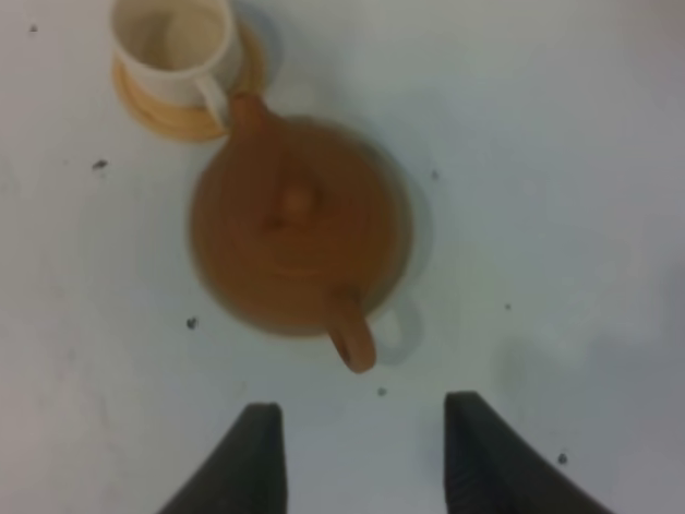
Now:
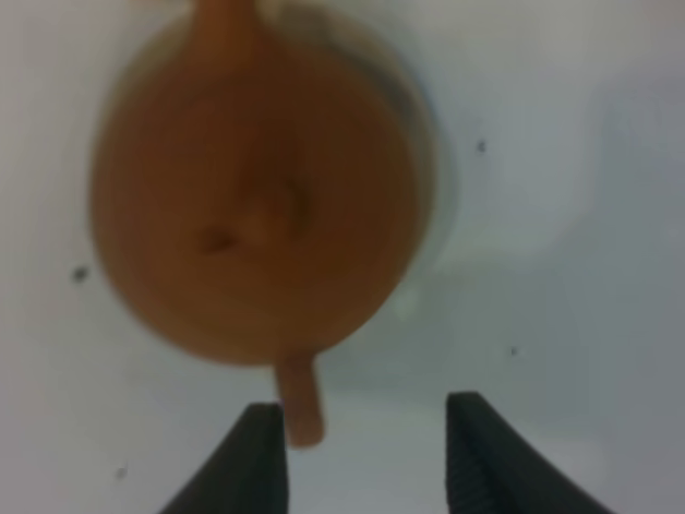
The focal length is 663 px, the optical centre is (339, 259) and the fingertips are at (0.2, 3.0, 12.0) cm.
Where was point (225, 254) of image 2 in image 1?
[279, 232]
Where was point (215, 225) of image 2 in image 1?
[269, 215]
